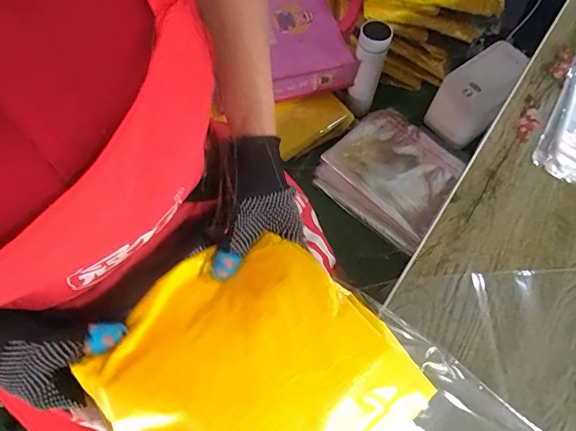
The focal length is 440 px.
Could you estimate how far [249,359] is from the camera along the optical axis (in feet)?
0.986

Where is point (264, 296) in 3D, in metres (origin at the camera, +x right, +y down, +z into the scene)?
(-0.018, 0.061, 0.330)

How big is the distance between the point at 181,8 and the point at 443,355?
300 mm

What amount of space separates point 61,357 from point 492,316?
0.348m

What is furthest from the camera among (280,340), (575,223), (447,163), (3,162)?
(447,163)

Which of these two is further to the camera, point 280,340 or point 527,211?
point 527,211

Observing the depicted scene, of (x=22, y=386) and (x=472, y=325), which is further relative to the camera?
(x=472, y=325)

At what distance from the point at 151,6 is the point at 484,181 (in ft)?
1.196

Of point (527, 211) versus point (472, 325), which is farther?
point (527, 211)

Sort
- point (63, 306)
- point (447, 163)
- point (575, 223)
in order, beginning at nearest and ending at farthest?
1. point (63, 306)
2. point (575, 223)
3. point (447, 163)

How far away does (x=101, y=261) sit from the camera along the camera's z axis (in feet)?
1.056

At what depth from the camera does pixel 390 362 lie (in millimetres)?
306

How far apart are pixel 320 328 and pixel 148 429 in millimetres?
132

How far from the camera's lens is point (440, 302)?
15.11 inches

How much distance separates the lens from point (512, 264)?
40.8 centimetres

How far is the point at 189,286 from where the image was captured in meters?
0.344

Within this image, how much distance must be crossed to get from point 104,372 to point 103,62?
0.707 ft

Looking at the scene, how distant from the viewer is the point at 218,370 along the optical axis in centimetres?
29.8

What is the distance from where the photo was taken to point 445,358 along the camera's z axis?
0.341 m

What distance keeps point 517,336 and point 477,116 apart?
69.2 cm

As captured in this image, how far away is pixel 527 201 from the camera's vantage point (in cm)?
43.9

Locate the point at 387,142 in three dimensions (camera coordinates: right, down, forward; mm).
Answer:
(223, -164, 980)

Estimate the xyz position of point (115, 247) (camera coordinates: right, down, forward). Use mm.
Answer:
(-125, 23, 315)
